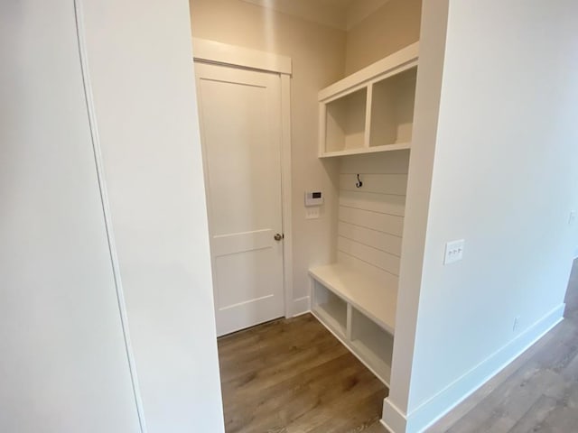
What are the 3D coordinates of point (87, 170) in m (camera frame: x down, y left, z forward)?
(-0.11, 0.49, 0.59)

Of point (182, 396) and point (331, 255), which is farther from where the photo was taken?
point (331, 255)

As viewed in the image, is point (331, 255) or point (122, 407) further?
point (331, 255)

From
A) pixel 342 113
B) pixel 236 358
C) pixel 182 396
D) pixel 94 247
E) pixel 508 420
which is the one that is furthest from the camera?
pixel 342 113

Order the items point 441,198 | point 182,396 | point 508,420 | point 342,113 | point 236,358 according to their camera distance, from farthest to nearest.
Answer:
1. point 342,113
2. point 236,358
3. point 508,420
4. point 441,198
5. point 182,396

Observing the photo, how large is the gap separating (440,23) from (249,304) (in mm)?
2336

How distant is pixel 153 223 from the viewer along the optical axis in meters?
0.67

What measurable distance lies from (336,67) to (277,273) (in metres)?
2.10

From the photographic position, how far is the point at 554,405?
5.03 ft

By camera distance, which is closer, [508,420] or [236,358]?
[508,420]

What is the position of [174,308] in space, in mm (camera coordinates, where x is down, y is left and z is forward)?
(285, 355, 744)

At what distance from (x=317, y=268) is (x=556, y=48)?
230 cm

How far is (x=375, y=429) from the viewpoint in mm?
1415

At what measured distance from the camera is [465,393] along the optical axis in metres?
1.60

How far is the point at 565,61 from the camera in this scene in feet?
4.76

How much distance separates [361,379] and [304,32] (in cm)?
287

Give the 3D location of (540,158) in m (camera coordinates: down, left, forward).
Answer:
(-0.37, -1.60, 1.53)

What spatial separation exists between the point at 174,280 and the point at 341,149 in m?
2.09

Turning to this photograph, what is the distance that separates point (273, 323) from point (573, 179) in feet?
9.09

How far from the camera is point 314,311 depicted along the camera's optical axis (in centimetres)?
256

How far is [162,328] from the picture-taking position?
738mm

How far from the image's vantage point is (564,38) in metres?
1.40

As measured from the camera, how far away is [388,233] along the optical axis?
80.7 inches
